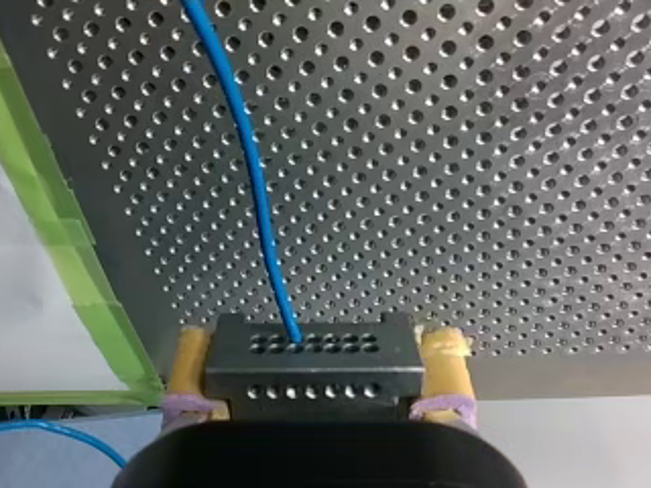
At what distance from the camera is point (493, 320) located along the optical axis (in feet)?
1.622

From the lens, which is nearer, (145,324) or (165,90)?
(165,90)

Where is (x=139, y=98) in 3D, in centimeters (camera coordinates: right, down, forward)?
(-11.6, -9.1, 38.4)

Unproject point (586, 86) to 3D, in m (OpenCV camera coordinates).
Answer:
(0.149, -0.090, 0.357)

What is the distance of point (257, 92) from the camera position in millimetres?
377

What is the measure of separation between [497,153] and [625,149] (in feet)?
0.251

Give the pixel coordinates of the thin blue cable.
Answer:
(255, 173)

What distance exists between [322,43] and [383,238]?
149 mm

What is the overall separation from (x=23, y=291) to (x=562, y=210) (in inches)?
17.06

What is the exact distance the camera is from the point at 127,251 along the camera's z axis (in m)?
0.474

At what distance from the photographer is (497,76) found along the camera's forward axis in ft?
1.172

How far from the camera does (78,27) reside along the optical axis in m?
0.358

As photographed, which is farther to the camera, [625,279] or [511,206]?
[625,279]

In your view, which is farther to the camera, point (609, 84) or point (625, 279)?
point (625, 279)

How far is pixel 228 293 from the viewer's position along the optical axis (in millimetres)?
499

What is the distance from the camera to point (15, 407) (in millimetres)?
654

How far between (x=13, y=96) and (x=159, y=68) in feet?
0.330

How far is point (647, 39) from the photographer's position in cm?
33.7
